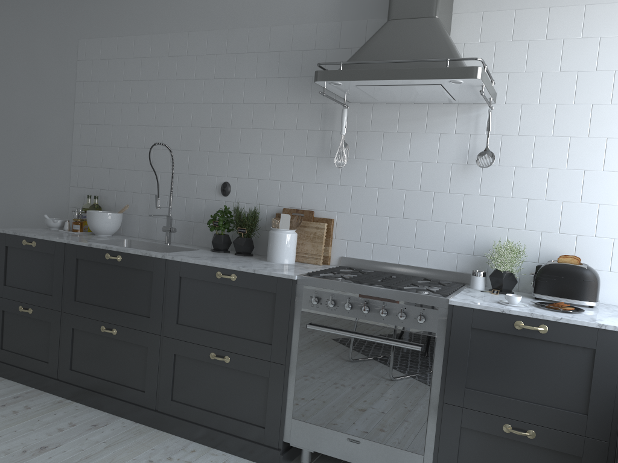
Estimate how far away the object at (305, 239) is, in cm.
340.9
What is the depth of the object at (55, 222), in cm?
410.9
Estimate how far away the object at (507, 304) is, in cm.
244.3
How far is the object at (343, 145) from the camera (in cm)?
317.2
